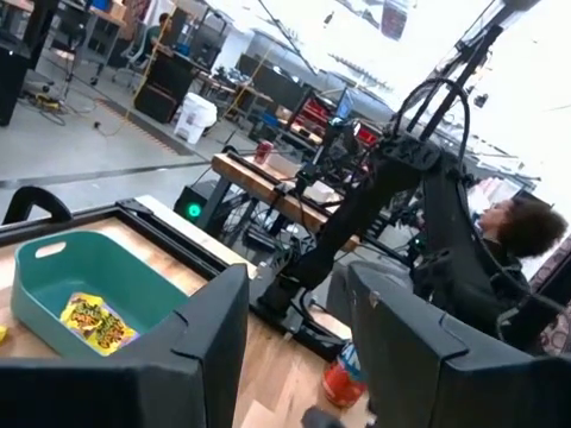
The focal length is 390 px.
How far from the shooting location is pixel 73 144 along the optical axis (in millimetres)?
3368

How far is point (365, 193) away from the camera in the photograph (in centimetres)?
61.3

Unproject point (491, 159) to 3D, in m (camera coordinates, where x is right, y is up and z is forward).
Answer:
(2.512, 0.660, 4.812)

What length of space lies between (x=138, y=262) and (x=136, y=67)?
18.789 ft

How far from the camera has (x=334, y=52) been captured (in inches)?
200.88

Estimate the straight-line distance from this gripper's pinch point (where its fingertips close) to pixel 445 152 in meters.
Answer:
0.459

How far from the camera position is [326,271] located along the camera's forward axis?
696 mm

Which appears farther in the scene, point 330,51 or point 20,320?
point 330,51

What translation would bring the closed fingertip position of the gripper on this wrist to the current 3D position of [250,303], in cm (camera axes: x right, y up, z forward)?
(-7.2, -15.0, 61.5)

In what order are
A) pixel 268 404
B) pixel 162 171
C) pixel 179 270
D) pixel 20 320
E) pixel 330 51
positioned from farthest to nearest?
pixel 330 51 > pixel 162 171 > pixel 179 270 > pixel 268 404 > pixel 20 320

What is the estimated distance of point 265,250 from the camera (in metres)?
2.879

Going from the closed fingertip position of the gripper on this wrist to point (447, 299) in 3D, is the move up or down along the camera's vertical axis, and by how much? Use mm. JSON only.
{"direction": "down", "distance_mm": 65}

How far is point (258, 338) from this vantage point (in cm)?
66.7

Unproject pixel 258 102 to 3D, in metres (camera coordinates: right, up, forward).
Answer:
(-0.378, 1.541, 5.344)

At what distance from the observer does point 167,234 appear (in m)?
0.799

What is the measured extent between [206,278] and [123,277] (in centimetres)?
23.7

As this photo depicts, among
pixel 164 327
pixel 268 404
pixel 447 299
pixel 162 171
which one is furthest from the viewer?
pixel 162 171

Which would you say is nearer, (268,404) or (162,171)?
(268,404)

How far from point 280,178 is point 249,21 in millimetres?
3982

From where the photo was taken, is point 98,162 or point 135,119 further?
point 135,119

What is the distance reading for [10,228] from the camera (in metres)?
0.542

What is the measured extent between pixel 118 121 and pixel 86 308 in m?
4.849

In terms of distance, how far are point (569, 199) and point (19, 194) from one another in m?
5.307

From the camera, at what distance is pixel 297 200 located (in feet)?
6.113

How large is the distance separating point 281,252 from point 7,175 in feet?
7.993

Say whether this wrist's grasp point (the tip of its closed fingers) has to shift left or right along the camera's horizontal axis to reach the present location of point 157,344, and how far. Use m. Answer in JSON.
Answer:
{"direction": "left", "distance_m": 0.025}

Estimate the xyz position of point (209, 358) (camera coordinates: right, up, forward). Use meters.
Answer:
(-0.012, -0.023, 0.061)
